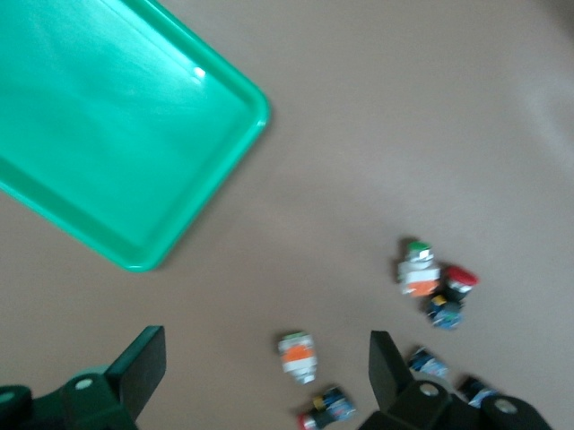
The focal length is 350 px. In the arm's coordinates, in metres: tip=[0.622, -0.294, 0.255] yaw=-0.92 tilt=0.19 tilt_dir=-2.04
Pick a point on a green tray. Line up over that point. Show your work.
Green tray: pixel (116, 116)
Spot straight below the gripper: (263, 216)
Error right in the image ≈ -0.153 m
Error up in the image ≈ 0.118 m
Image right, in the arm's axes = (cos(yaw), sin(yaw)) = (cos(-0.92), sin(-0.92)) = (0.606, -0.796)
Image up, in the arm's axes = (-sin(yaw), cos(yaw)) = (0.796, 0.606)
Move = error right × image right + error up × image up = -0.153 × (0.606, -0.796) + 0.118 × (0.796, 0.606) = (0.001, 0.193) m
Target = tip + move = (0.622, -0.294) + (0.001, 0.193) = (0.623, -0.101) m
Length of the move = √(0.001² + 0.193²) = 0.193 m
Lined up before moving (within 0.02 m)? 0.193 ≥ 0.02, so no
